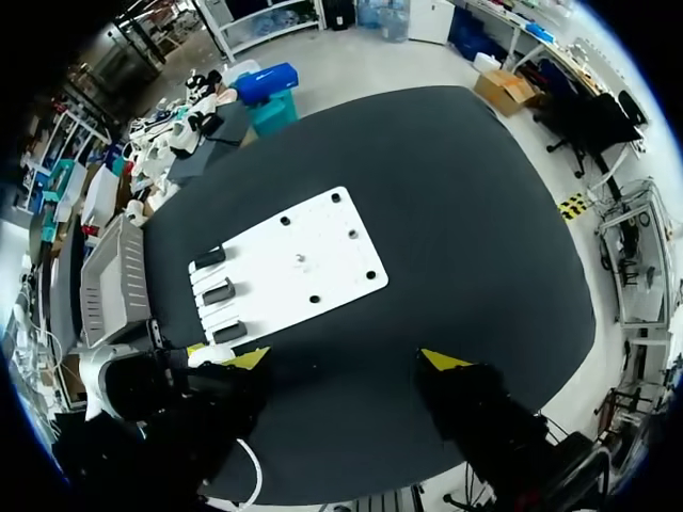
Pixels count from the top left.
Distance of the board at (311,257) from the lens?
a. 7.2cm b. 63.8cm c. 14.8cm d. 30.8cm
d. 30.8cm

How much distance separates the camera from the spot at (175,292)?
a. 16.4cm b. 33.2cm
b. 33.2cm

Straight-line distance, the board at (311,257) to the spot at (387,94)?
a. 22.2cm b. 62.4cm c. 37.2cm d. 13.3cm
c. 37.2cm

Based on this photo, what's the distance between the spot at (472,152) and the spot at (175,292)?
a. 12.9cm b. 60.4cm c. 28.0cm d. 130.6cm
b. 60.4cm

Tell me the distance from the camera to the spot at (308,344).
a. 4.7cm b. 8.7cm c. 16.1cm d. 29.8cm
d. 29.8cm

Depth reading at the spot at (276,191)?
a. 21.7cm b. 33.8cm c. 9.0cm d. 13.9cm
b. 33.8cm

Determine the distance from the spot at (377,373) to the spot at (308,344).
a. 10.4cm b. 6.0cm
a. 10.4cm

